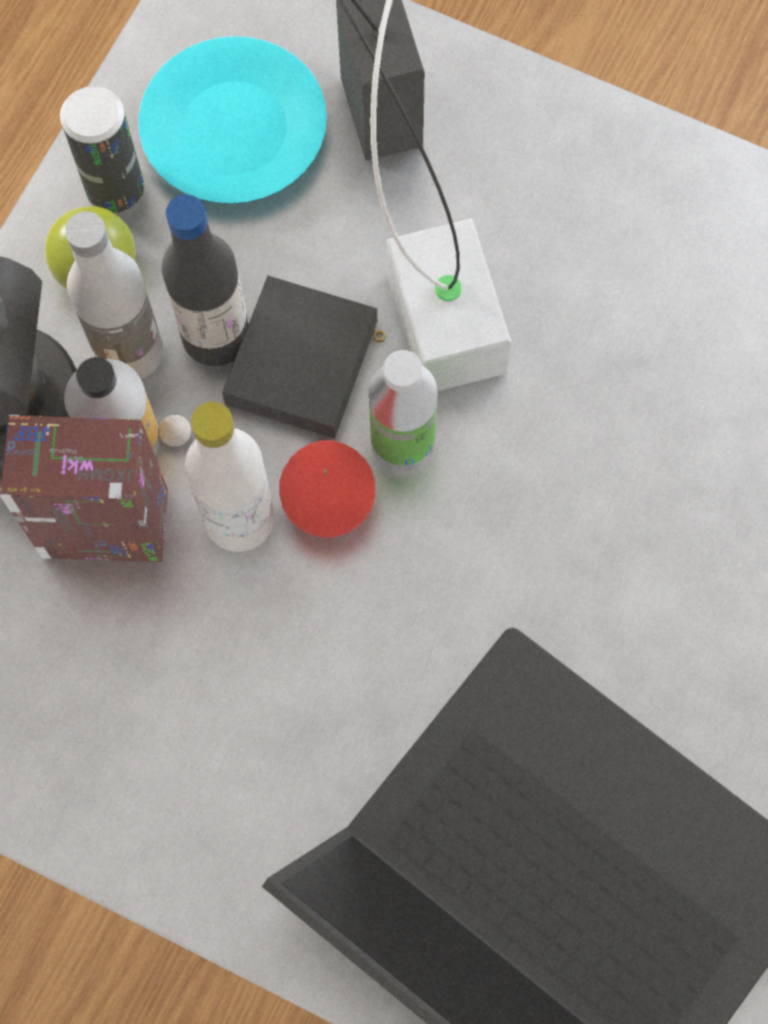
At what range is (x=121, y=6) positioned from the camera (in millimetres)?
2462

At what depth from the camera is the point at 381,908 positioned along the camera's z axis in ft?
4.383

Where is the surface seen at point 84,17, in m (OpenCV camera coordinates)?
(-0.405, -0.669, 2.457)

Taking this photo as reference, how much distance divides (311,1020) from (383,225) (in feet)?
3.079

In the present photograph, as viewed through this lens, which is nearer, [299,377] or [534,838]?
[534,838]

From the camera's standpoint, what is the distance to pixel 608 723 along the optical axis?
1.469 m

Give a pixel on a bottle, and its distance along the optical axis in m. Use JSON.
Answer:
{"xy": [402, 412], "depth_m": 1.432}

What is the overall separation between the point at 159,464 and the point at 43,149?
983 millimetres

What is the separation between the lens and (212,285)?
144.2 centimetres

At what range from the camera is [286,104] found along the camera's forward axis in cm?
165.3

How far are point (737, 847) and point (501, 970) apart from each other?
0.709ft

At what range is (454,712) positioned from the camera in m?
1.473

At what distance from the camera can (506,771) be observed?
145.7cm

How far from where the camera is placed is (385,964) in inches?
49.14

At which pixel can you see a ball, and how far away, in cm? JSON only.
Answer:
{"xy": [174, 430], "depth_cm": 153.5}

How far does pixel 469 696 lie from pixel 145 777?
0.271 m

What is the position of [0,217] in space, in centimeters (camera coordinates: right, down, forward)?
(-50.0, -38.4, 236.6)

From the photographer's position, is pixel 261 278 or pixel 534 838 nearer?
pixel 534 838

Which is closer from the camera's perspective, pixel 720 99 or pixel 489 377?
pixel 489 377
